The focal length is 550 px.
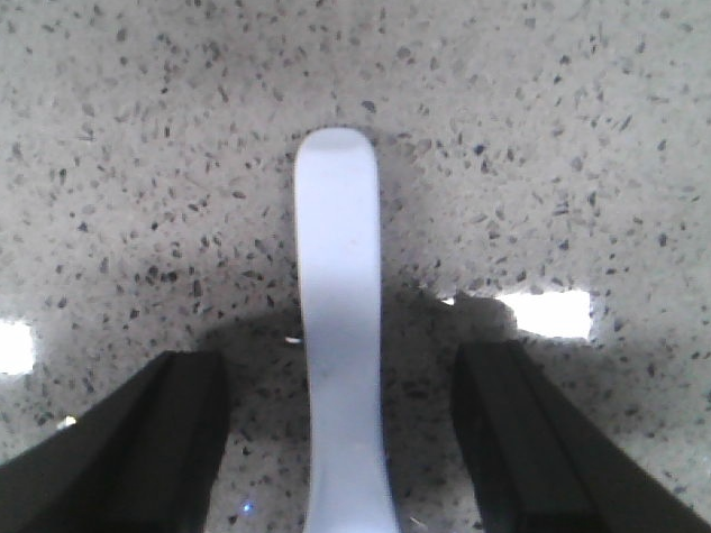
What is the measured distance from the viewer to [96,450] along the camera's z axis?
0.240 feet

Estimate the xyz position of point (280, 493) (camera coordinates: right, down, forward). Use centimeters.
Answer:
(-1.9, 5.7, 14.2)

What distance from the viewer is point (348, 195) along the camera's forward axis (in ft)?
0.376

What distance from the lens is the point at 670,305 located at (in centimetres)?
13.7

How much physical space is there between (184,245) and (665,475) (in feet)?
0.431

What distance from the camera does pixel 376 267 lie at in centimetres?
11.5

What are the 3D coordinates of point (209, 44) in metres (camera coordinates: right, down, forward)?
(-0.035, -0.053, 0.130)

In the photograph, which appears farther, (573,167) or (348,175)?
(573,167)

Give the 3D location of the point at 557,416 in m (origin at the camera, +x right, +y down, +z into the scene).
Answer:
(0.030, 0.022, 0.085)

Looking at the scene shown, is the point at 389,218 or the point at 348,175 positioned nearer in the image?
the point at 348,175

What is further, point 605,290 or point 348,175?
point 605,290

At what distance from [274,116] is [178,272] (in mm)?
45

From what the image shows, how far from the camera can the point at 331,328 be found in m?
0.114

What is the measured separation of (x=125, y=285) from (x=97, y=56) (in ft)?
0.181

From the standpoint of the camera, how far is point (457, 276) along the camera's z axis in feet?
0.449

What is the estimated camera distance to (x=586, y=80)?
0.131 metres

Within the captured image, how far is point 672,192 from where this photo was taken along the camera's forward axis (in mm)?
134

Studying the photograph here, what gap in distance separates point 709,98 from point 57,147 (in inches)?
6.08

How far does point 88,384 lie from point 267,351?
4.6 cm

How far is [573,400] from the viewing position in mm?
139

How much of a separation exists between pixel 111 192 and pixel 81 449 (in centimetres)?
7.7
